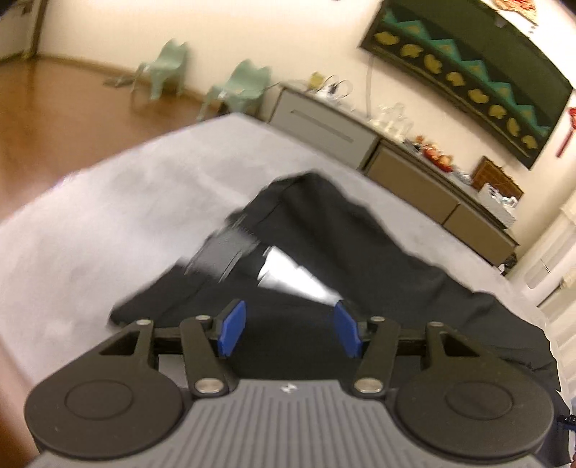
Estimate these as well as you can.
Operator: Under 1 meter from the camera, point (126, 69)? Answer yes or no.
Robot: no
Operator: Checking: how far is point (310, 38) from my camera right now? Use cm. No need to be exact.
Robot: Somewhere near 145 centimeters.
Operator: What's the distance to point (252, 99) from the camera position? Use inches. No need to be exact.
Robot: About 64 inches from the camera.
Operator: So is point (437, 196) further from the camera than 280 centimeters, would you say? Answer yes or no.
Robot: no
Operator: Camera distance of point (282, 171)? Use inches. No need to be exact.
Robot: 21 inches or so.
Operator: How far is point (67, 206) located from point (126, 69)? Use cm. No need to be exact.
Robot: 282 centimeters
